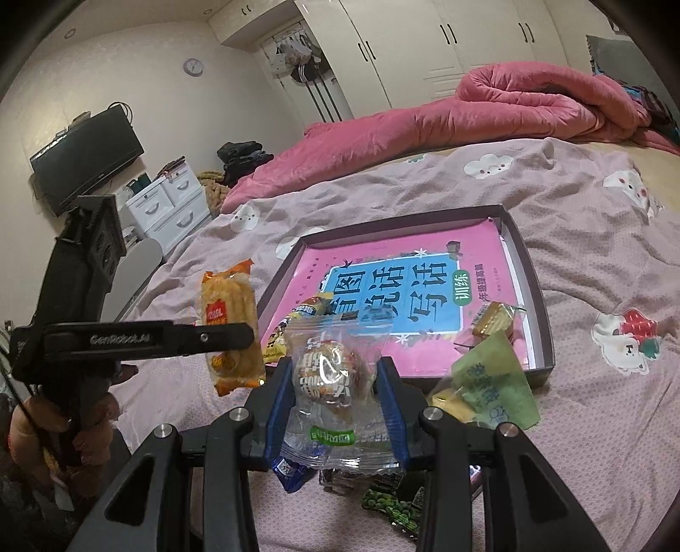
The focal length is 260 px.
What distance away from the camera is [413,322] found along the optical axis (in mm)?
240

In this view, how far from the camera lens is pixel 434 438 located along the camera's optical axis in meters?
0.07

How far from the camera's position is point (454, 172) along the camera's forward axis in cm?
39.0

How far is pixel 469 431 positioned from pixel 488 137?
74.2cm

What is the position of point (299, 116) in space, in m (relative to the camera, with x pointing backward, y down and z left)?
(-2.826, -2.381, 0.489)

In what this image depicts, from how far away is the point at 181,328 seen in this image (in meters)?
0.13

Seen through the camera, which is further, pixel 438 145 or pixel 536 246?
pixel 438 145

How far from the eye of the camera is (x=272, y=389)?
93 mm

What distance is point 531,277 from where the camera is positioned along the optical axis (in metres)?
0.19

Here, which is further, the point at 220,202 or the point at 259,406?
the point at 220,202

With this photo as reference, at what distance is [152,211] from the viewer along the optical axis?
1180mm

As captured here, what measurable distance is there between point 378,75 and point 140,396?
9.008ft

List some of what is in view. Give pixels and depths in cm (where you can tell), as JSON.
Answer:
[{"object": "pale green packet", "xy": [493, 382], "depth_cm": 14.3}, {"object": "blue wrapper", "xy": [289, 469], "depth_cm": 16.8}, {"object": "rumpled pink quilt", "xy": [510, 102]}, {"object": "dark green pea packet", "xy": [391, 505], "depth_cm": 11.9}, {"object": "round brown pastry", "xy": [327, 374], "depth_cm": 10.1}]

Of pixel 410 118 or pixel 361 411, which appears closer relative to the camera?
pixel 361 411

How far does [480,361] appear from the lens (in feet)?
0.47

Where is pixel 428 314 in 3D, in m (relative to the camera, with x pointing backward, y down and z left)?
(-0.239, 0.017, -0.087)

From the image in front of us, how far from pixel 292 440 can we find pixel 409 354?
0.14 m

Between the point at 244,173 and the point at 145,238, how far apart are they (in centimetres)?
100.2
